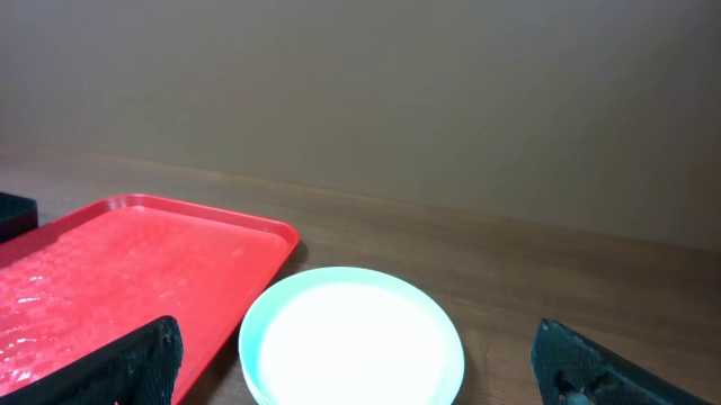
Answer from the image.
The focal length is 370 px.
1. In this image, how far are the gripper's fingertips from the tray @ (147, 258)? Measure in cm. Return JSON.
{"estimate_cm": 40.5}
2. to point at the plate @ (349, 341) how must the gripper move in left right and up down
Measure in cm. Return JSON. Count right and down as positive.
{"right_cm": -0.8, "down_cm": 17.9}
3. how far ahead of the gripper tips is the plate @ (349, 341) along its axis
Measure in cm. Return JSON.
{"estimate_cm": 17.3}
